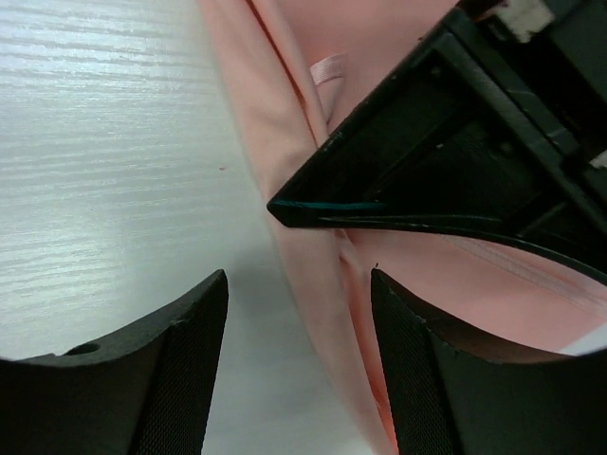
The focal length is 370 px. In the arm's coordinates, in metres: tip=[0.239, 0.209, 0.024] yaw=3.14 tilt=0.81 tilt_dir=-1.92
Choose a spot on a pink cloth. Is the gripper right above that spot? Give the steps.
Pink cloth: pixel (291, 99)
Going straight down, the gripper lands at: (287, 273)
Error right in the picture ≈ 0.000 m
Error up in the picture ≈ 0.072 m
Picture right, in the arm's axes = (cos(yaw), sin(yaw)) = (cos(3.14), sin(3.14)) = (-1.000, 0.002)
Picture up, in the arm's axes = (-sin(yaw), cos(yaw)) = (-0.002, -1.000)
Move = error right × picture right + error up × picture up = 0.000 × (-1.000, 0.002) + 0.072 × (-0.002, -1.000) = (0.000, -0.072) m
Target = tip + move = (0.239, 0.209) + (0.000, -0.072) = (0.239, 0.137) m
Distance to move = √(0.000² + (-0.072)²) = 0.072 m
Lined up (within 0.02 m)? 0.072 ≥ 0.02, so no
